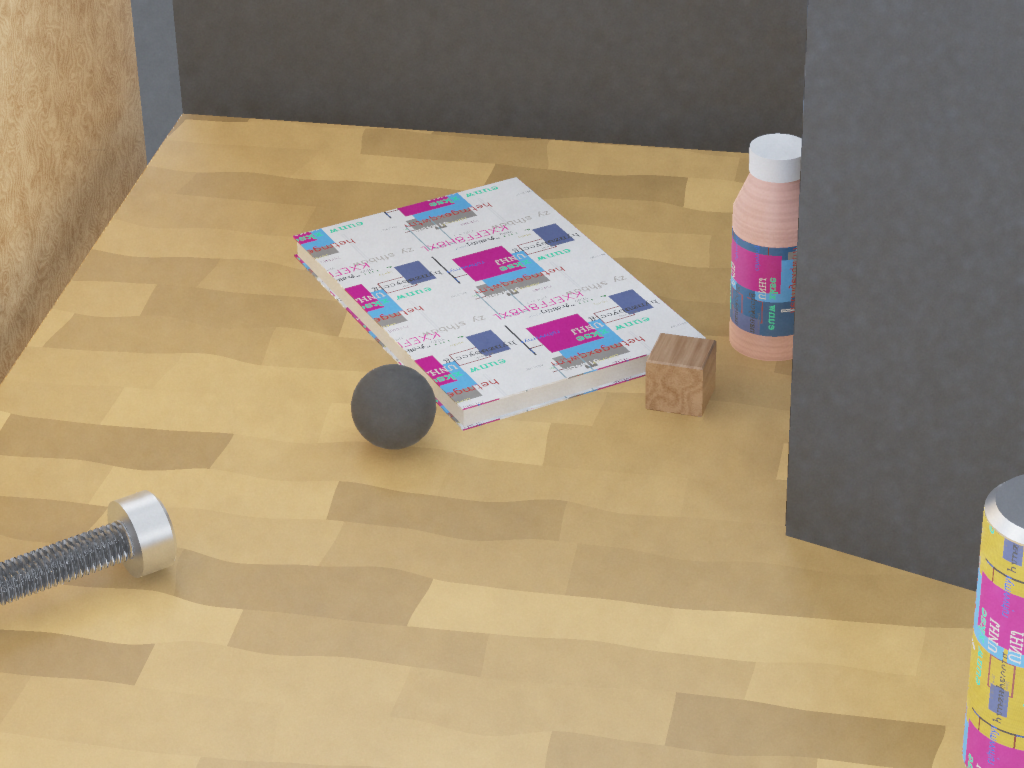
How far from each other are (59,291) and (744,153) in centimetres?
41.8

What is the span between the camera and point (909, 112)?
1.134 metres

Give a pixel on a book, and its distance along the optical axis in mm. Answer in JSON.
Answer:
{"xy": [491, 300], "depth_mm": 1447}

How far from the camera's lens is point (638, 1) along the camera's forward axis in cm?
161.7

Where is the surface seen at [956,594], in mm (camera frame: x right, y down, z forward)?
(205, 97, 1235)

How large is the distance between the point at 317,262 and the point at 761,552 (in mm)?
349

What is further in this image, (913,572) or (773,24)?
(773,24)

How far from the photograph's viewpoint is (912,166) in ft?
3.759

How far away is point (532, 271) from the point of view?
147.3 centimetres

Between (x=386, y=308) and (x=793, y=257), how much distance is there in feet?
0.730

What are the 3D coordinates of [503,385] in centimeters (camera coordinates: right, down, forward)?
(-0.4, 0.1, 137.3)

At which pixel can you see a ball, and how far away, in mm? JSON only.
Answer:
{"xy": [393, 406], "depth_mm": 1321}

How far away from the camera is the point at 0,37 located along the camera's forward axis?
1450mm

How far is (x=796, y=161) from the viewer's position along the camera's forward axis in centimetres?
136.3

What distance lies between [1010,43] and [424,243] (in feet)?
1.588

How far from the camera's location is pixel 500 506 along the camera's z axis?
1.303 metres

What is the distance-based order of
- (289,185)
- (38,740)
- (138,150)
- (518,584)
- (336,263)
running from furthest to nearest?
(138,150) > (289,185) > (336,263) > (518,584) > (38,740)

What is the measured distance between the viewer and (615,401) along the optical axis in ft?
4.536

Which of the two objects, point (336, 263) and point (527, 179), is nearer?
point (336, 263)
